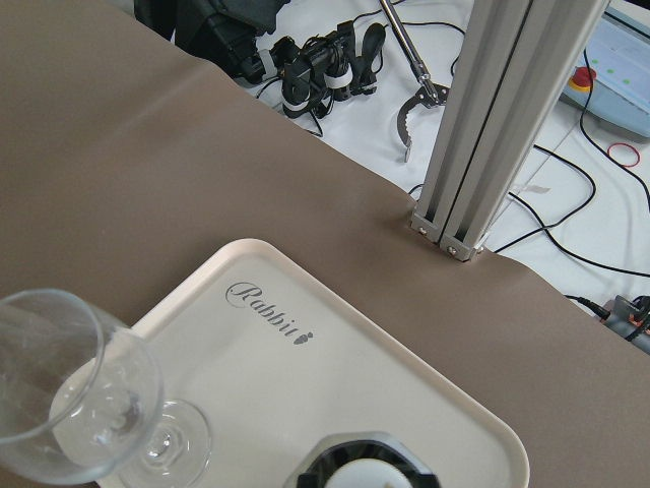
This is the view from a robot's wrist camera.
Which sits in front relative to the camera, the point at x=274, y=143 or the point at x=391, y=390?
the point at x=391, y=390

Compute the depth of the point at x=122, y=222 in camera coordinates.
462 millimetres

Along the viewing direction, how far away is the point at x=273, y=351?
391 millimetres

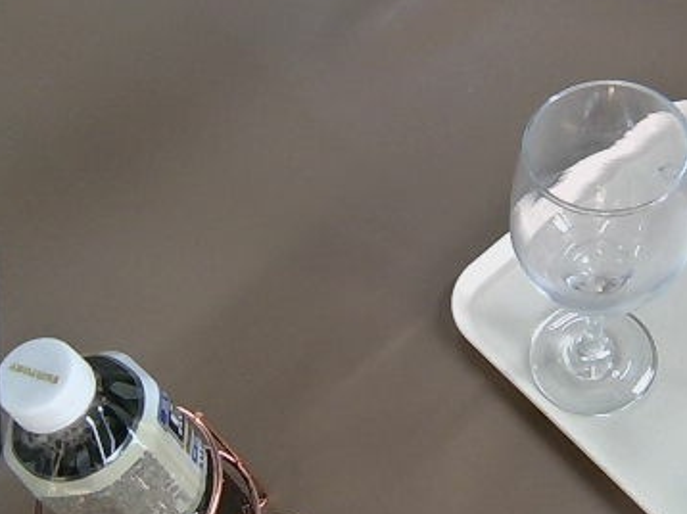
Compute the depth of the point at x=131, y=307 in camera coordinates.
580 millimetres

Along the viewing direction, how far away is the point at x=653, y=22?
608 millimetres

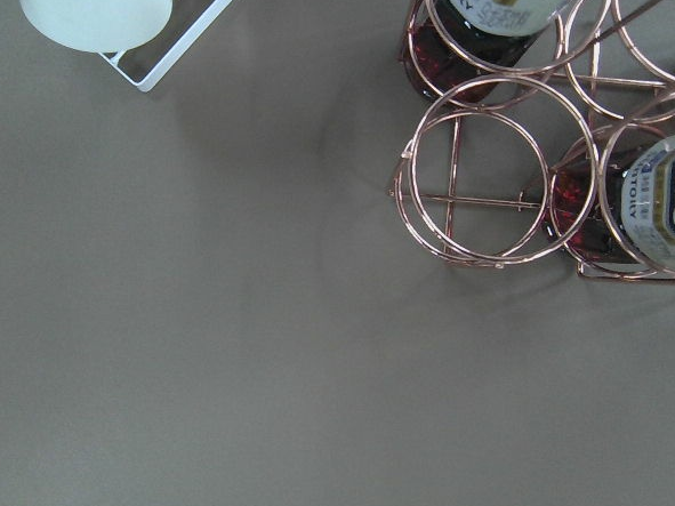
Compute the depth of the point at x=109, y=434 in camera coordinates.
359 millimetres

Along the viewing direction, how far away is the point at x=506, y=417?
356 millimetres

